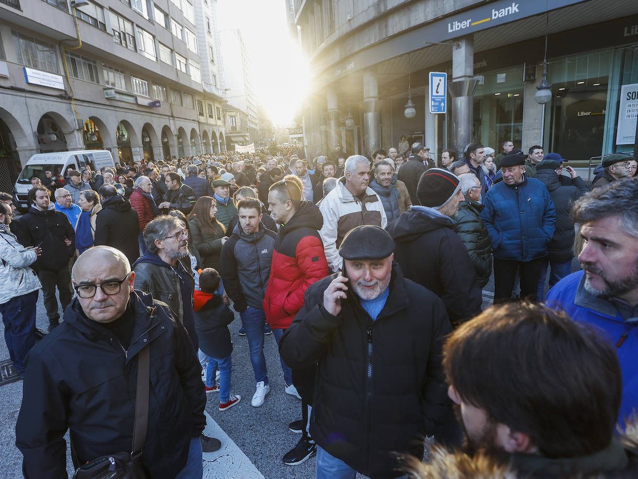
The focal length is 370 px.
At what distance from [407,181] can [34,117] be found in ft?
71.0

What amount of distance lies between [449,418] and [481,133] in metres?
16.6

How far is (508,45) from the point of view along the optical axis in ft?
46.2

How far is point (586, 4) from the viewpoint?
937 cm

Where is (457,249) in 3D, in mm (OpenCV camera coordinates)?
(952, 70, 2597)

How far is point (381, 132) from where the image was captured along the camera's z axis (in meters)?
24.6

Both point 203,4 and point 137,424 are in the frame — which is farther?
point 203,4

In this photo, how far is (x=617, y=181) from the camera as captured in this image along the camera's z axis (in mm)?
1587

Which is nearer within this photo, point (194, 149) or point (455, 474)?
point (455, 474)

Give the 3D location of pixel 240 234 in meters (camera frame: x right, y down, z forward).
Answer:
(-0.81, -0.05, 3.80)

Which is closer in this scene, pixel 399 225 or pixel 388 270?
pixel 388 270

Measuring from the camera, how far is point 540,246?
171 inches

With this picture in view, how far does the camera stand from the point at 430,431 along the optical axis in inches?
82.9

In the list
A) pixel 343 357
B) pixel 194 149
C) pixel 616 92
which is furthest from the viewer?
pixel 194 149

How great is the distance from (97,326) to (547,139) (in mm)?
15813

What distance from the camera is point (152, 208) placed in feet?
24.5

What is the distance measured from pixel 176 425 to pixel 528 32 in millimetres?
14586

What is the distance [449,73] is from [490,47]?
2422 mm

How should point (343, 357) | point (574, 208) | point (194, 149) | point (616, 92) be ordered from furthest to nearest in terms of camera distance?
point (194, 149) > point (616, 92) > point (343, 357) > point (574, 208)

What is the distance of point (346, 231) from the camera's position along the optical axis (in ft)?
14.1

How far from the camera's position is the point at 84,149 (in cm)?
2421

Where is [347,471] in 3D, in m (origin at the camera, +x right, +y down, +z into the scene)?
(0.16, 1.36, 2.19)

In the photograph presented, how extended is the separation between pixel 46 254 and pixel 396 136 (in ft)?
70.0
